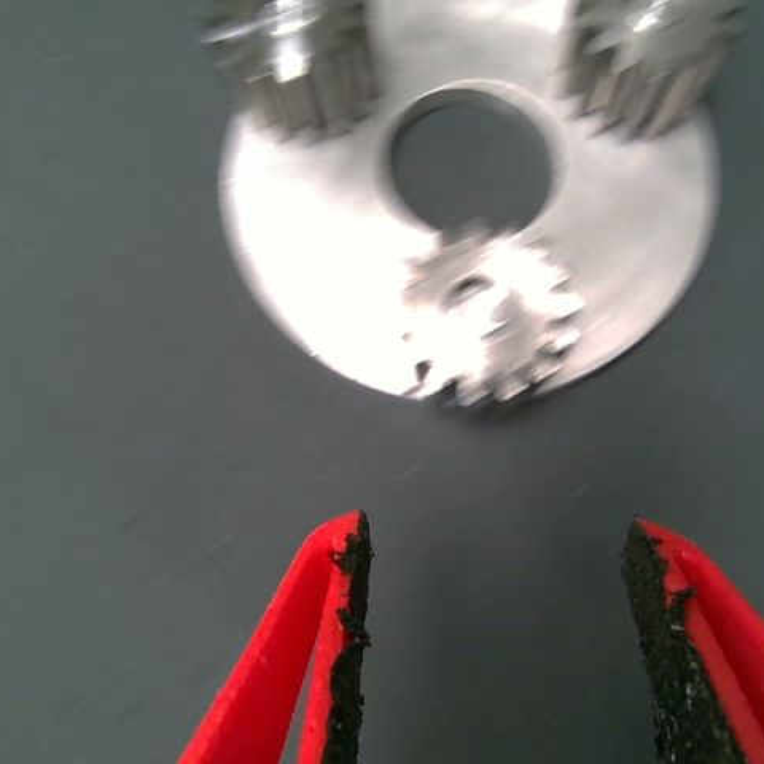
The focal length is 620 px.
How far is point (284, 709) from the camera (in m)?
0.070
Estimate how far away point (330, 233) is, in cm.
18.1
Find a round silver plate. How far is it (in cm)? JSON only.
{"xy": [325, 237], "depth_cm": 18.1}
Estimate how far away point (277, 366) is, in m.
0.180
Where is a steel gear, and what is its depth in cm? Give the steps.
Location: (296, 56)
Endpoints: (222, 67), (373, 67)
Apparent span = 373 - 222 = 151 px
Actual span ~ 4.3 cm
Depth = focal length * actual span / apparent span = 620 * 4.3 / 151 = 17.7 cm
